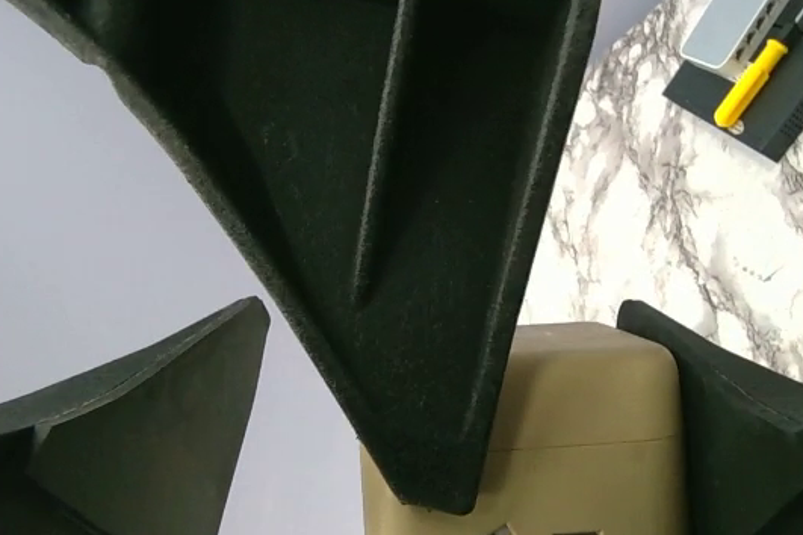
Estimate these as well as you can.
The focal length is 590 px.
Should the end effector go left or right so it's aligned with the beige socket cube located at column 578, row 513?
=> right
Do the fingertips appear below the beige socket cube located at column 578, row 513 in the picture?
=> no
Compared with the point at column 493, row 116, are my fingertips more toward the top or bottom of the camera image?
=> bottom
